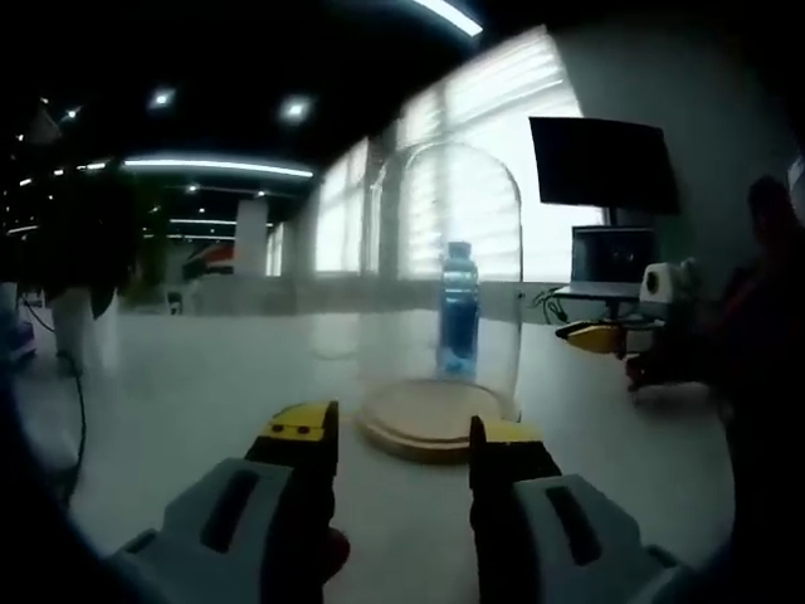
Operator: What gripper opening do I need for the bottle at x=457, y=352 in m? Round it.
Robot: about 0.03 meters
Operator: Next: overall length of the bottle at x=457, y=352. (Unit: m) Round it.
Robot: about 0.12 meters
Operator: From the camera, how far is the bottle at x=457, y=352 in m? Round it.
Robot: about 0.24 meters
